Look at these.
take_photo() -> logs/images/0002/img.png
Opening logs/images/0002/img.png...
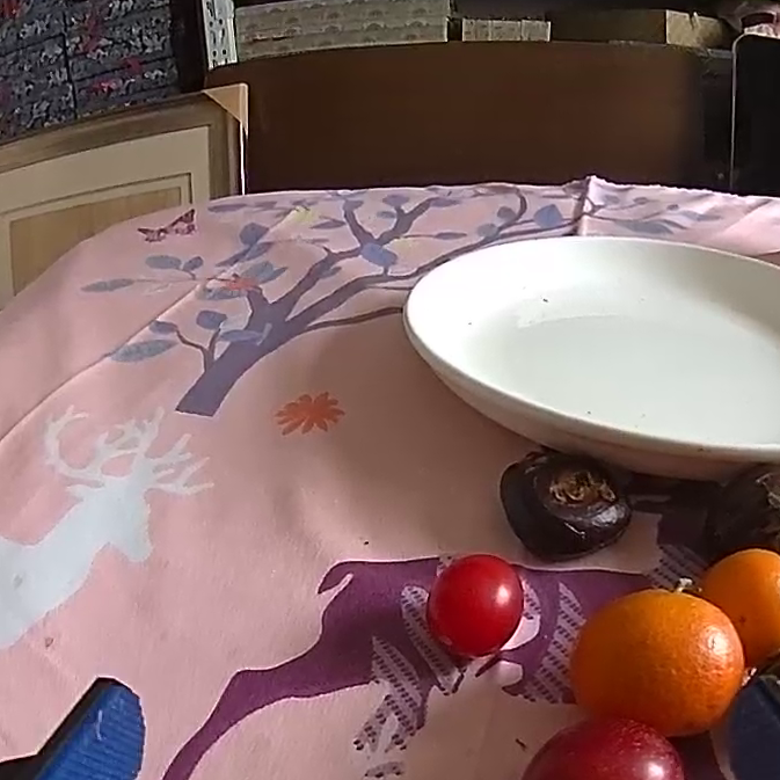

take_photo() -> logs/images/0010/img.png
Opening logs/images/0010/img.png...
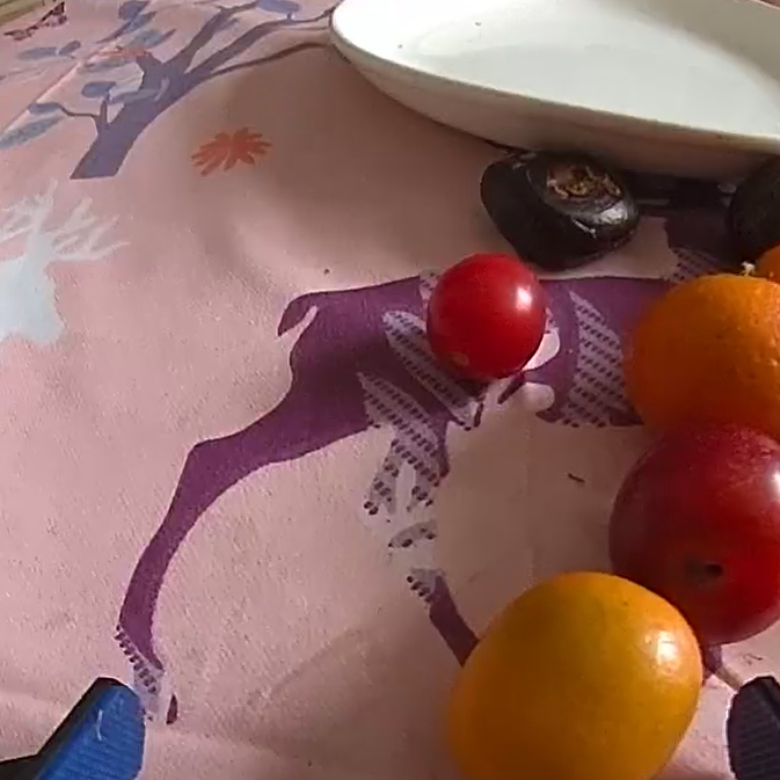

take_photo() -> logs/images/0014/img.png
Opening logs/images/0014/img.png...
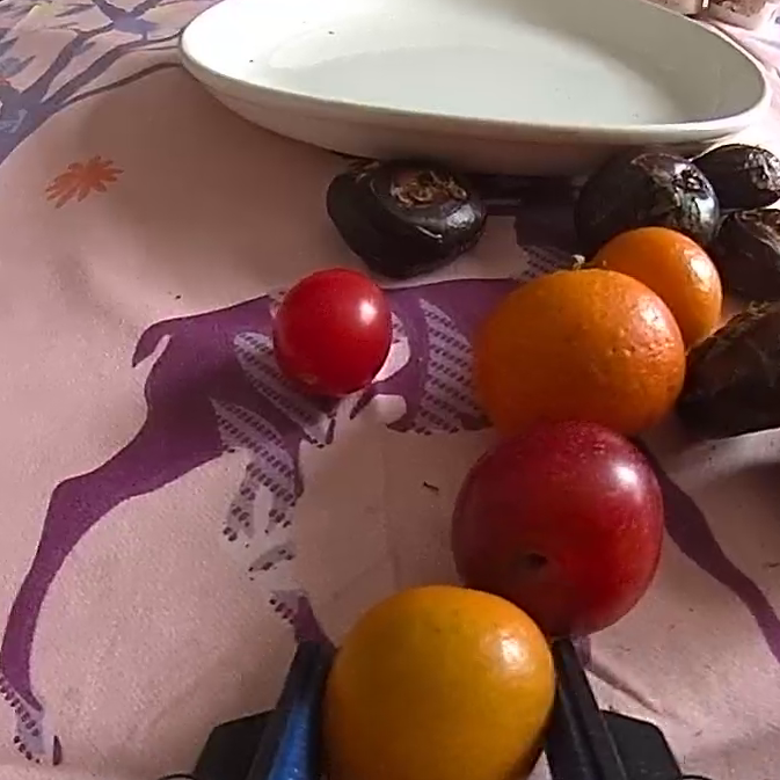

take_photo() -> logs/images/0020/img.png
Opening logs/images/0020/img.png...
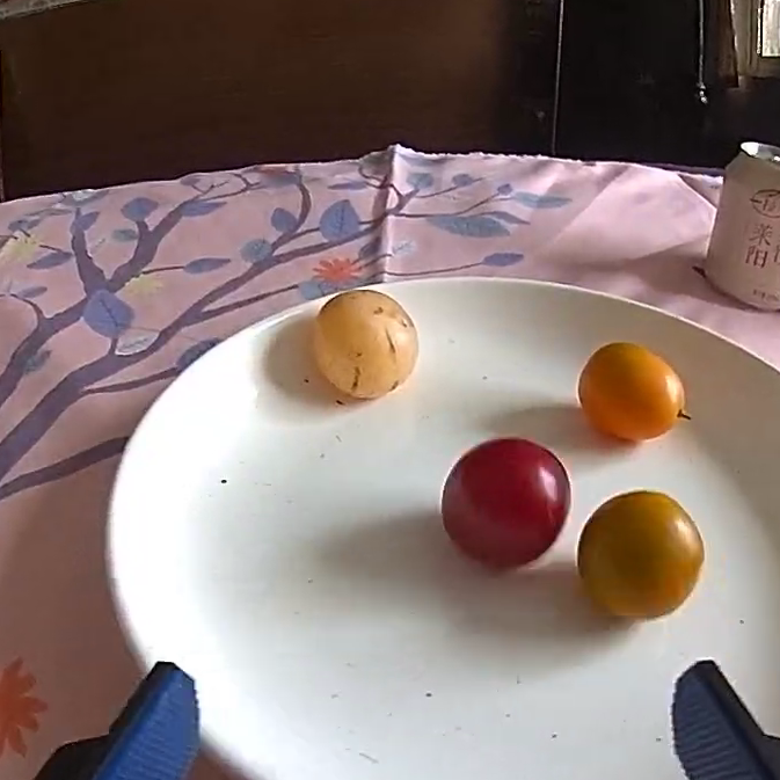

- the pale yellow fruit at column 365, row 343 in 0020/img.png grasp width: 4 centimeters
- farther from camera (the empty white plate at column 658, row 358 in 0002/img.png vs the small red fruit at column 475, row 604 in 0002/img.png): The empty white plate
